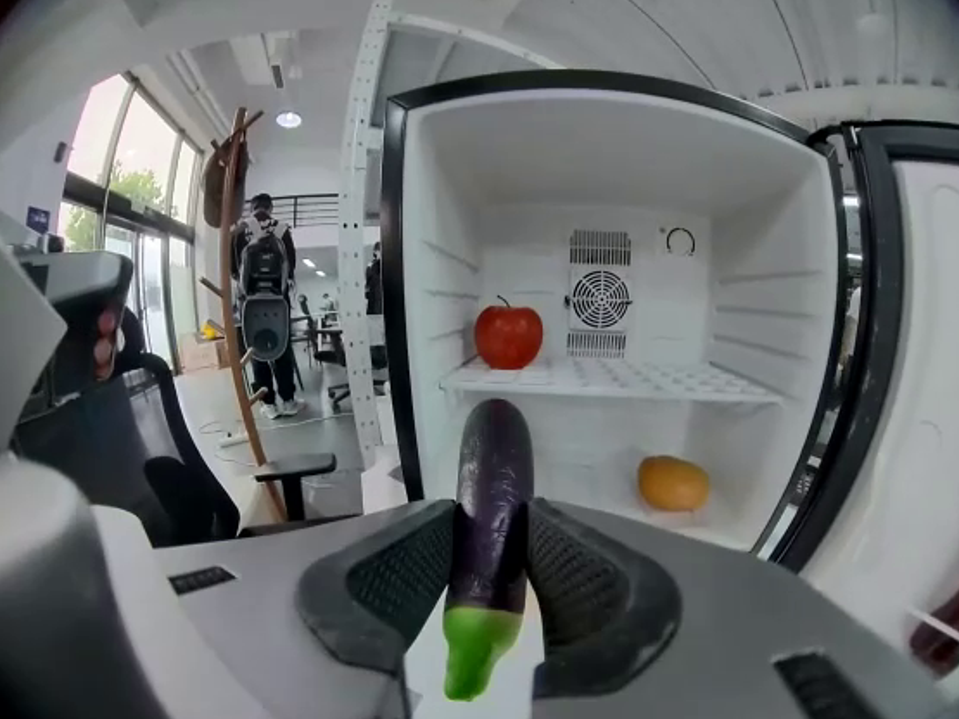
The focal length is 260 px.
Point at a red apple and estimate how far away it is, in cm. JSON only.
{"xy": [508, 336], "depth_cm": 27.7}
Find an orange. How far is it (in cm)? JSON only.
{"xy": [671, 483], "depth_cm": 26.1}
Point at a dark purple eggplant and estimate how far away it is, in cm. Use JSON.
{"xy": [495, 483], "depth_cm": 10.9}
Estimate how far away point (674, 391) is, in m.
0.212
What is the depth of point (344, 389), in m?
2.136
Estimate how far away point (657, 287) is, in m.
0.337
